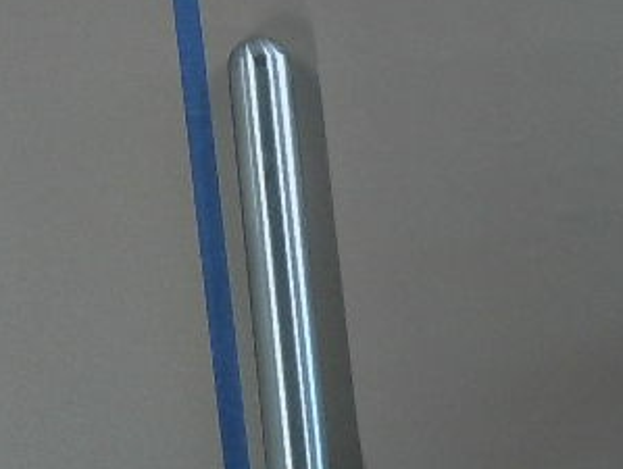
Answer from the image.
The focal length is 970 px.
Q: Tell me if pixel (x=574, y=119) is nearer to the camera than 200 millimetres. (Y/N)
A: N.
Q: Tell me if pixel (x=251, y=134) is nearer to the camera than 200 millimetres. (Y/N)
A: N.
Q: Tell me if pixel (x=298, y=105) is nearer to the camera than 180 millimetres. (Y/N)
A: N.
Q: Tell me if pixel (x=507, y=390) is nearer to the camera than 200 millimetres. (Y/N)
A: N.
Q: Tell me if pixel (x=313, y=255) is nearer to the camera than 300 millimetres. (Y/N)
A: N.
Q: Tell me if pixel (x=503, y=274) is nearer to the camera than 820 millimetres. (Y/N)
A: Y.
